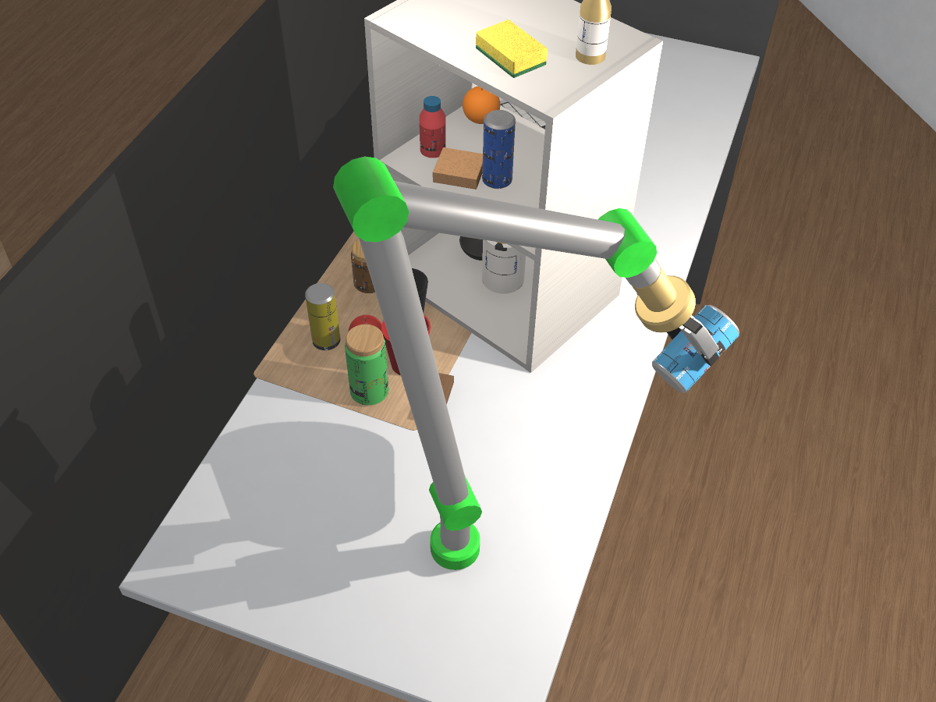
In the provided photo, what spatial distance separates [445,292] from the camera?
80.40 inches

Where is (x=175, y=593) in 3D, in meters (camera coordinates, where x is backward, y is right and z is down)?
(-1.625, -0.455, 0.379)

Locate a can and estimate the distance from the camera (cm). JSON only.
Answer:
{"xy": [498, 149], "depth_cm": 175.2}

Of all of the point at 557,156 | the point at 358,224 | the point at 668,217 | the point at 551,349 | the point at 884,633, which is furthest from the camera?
the point at 884,633

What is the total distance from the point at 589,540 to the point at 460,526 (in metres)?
0.25

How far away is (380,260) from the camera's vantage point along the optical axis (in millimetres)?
1121

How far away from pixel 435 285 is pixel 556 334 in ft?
0.92

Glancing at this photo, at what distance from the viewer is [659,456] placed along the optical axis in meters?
2.91

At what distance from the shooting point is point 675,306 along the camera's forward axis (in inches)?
55.49

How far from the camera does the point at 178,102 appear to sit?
1997mm

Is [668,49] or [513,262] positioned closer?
[513,262]

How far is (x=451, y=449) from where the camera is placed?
1.43 meters

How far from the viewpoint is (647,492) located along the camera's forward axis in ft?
9.27

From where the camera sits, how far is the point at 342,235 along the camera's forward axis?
2.99 meters

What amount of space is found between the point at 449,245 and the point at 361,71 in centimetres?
88.2

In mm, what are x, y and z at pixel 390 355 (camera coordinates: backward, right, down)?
(-1884, -140, 8)

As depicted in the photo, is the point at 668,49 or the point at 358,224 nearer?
the point at 358,224

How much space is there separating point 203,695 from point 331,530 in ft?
3.23
